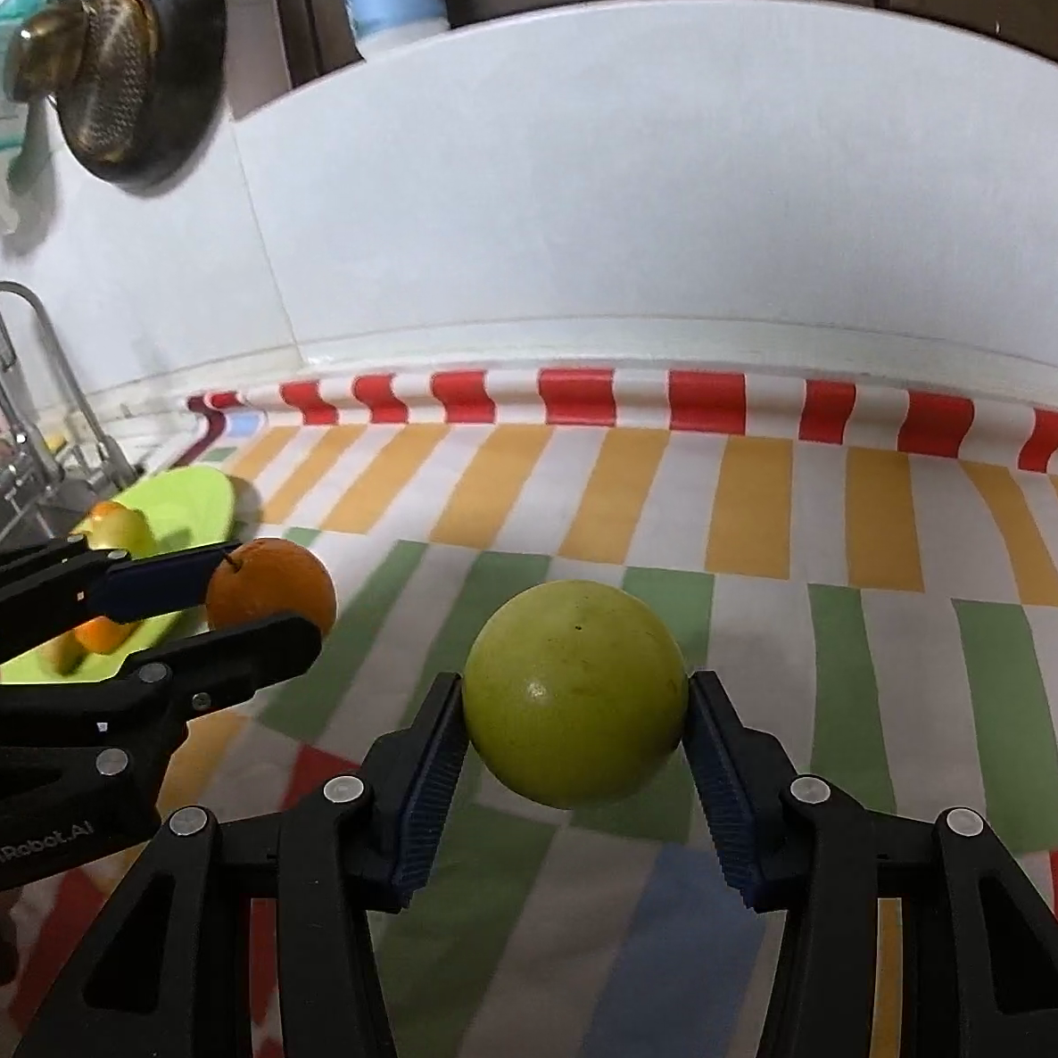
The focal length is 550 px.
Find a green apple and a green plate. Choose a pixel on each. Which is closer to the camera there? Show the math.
Green apple: pixel (574, 677), depth: about 9.4 cm
Green plate: pixel (188, 504), depth: about 31.0 cm
Comparison: 9.4 < 31.0
Closer: green apple
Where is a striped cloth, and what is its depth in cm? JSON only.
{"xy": [946, 624], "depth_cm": 18.8}
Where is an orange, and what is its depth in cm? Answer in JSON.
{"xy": [267, 576], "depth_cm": 13.0}
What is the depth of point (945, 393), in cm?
24.6
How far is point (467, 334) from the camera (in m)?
0.328
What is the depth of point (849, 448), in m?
0.280
